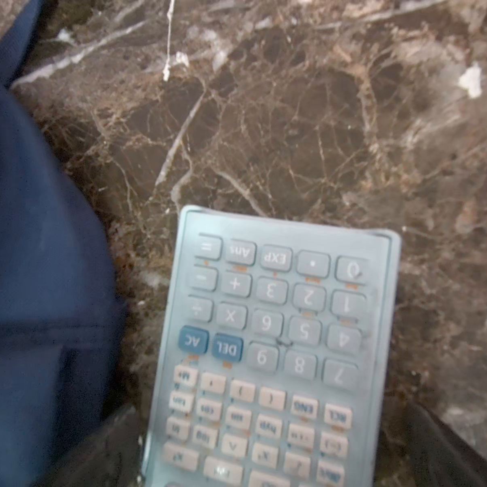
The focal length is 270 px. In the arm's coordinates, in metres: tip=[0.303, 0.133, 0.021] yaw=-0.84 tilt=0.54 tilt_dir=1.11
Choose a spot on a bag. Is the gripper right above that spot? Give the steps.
Bag: pixel (2, 307)
Where the gripper would land: (266, 399)
Gap right in the image ≈ -0.094 m
Gap up in the image ≈ 0.030 m
Image right, in the arm's axes = (cos(yaw), sin(yaw)) = (cos(-0.84), sin(-0.84)) = (0.667, -0.745)
Image up, in the arm's axes = (-sin(yaw), cos(yaw)) = (0.745, 0.667)
Move = gap right × image right + gap up × image up = -0.094 × (0.667, -0.745) + 0.030 × (0.745, 0.667) = (-0.040, 0.090) m
Target = tip + move = (0.303, 0.133) + (-0.040, 0.090) = (0.263, 0.223) m
Distance to move = √((-0.040)² + 0.090²) = 0.098 m
Lined up (within 0.02 m)? 0.098 ≥ 0.02, so no
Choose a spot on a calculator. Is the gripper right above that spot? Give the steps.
Calculator: pixel (270, 376)
Where the gripper would land: (266, 399)
Gap right in the image ≈ 0.001 m
Gap up in the image ≈ 0.007 m
Image right, in the arm's axes = (cos(yaw), sin(yaw)) = (cos(-0.84), sin(-0.84)) = (0.667, -0.745)
Image up, in the arm's axes = (-sin(yaw), cos(yaw)) = (0.745, 0.667)
Move = gap right × image right + gap up × image up = 0.001 × (0.667, -0.745) + 0.007 × (0.745, 0.667) = (0.006, 0.004) m
Target = tip + move = (0.303, 0.133) + (0.006, 0.004) = (0.309, 0.137) m
Distance to move = √(0.006² + 0.004²) = 0.007 m
Lined up (within 0.02 m)? 0.007 < 0.02, so yes
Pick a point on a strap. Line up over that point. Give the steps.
Strap: pixel (5, 59)
Where the gripper would land: (266, 399)
Gap right in the image ≈ -0.146 m
Gap up in the image ≈ 0.146 m
Image right, in the arm's axes = (cos(yaw), sin(yaw)) = (cos(-0.84), sin(-0.84)) = (0.667, -0.745)
Image up, in the arm's axes = (-sin(yaw), cos(yaw)) = (0.745, 0.667)
Move = gap right × image right + gap up × image up = -0.146 × (0.667, -0.745) + 0.146 × (0.745, 0.667) = (0.011, 0.206) m
Target = tip + move = (0.303, 0.133) + (0.011, 0.206) = (0.314, 0.339) m
Distance to move = √(0.011² + 0.206²) = 0.206 m
Lined up before moving (within 0.02 m)? 0.206 ≥ 0.02, so no
